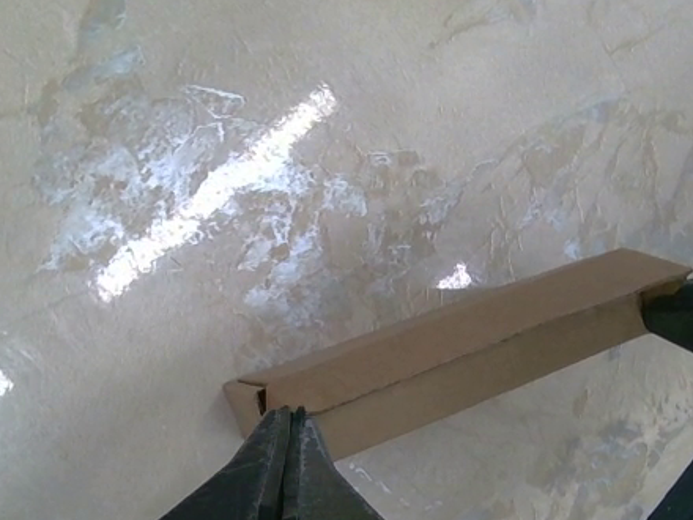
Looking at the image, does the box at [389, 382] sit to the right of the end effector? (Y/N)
Y.
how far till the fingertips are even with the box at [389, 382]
1.9 centimeters.
